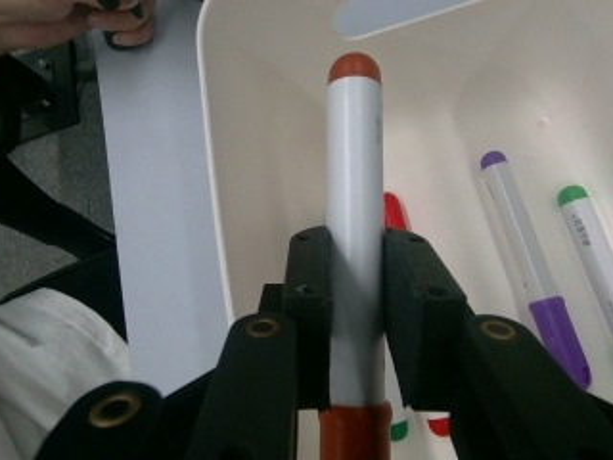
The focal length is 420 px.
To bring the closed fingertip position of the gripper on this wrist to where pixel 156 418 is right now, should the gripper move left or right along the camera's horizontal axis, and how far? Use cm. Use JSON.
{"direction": "left", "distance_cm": 3.0}

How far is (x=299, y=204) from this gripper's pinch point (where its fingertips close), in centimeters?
11.6

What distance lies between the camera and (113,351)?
388 mm

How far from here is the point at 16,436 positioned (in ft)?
1.074

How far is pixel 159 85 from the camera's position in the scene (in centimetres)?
32.9

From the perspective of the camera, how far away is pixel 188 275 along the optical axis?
28.5cm

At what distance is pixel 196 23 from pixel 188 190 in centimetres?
14.3

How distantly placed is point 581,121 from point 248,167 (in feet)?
0.648

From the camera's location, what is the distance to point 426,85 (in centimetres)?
24.0

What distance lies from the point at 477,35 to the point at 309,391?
0.676 ft

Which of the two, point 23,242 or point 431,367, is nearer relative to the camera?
point 431,367

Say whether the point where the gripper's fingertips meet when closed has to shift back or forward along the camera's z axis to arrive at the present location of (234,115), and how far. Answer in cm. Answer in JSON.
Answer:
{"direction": "forward", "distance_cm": 4.4}

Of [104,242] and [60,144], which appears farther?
[60,144]

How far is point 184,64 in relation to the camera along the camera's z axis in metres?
0.329

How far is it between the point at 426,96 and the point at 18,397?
394mm

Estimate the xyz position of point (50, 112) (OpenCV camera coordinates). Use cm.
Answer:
(-76.6, -35.3, 125.2)

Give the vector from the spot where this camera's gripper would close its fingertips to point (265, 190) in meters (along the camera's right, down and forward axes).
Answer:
(-0.028, -0.023, 0.058)

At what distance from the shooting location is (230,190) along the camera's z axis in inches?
5.37

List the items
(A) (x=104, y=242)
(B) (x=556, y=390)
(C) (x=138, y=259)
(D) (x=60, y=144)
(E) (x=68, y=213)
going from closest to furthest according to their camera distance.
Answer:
1. (B) (x=556, y=390)
2. (C) (x=138, y=259)
3. (E) (x=68, y=213)
4. (A) (x=104, y=242)
5. (D) (x=60, y=144)

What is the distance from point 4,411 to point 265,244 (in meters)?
0.324

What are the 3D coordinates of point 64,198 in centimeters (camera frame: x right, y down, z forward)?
(-68.4, -8.9, 118.3)

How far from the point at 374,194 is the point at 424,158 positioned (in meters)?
0.178

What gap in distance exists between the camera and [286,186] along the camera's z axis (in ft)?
0.680

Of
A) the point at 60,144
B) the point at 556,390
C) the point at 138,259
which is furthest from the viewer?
the point at 60,144

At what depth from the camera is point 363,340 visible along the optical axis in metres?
0.090

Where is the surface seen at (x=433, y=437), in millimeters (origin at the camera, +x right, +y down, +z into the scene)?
(69, 112, 223)

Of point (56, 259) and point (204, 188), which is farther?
point (56, 259)
